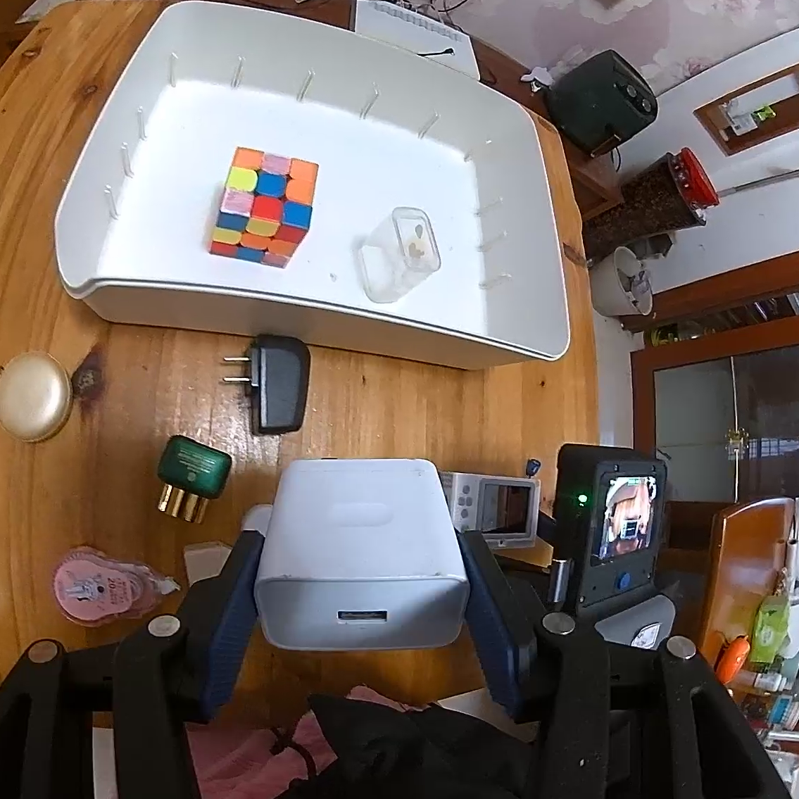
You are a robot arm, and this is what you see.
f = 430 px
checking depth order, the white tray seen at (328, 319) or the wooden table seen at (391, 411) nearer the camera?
white tray
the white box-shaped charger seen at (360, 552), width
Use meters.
0.049
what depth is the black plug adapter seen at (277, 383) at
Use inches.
9.6
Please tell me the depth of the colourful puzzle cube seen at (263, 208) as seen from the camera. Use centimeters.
21.5
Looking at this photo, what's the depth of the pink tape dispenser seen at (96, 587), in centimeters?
20.0
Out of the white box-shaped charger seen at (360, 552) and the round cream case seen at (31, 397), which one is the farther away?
round cream case
